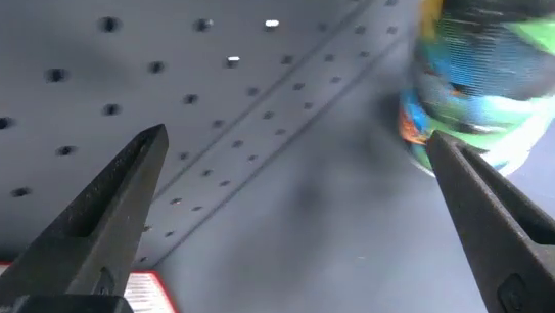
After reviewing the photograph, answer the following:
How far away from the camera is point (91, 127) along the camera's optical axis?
0.138 meters

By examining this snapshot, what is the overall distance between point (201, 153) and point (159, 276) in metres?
0.094

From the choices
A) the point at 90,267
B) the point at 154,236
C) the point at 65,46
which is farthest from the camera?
the point at 154,236

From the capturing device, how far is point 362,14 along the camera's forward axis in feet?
0.634

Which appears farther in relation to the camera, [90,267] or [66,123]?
[66,123]

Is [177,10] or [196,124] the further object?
[196,124]

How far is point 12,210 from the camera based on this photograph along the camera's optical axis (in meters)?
0.140

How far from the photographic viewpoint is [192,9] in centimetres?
13.2

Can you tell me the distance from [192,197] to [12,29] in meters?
0.130

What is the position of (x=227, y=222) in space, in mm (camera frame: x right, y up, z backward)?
(-33, -44, -223)

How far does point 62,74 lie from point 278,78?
0.105 meters

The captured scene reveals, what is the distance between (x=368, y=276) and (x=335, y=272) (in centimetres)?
1.8

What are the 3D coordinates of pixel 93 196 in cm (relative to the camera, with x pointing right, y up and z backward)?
(-4.9, -1.1, -8.8)

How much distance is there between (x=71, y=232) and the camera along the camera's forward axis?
0.078m

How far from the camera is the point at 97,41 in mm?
118

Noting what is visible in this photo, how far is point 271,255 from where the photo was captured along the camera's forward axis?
20.6 cm

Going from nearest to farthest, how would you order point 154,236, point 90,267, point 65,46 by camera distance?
point 90,267
point 65,46
point 154,236

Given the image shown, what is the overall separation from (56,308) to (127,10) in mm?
99

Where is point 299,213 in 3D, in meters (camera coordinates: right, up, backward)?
(0.014, -0.036, -0.211)

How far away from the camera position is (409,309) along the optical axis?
0.174m

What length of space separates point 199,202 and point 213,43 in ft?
0.351

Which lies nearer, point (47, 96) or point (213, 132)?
point (47, 96)

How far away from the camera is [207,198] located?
0.219m
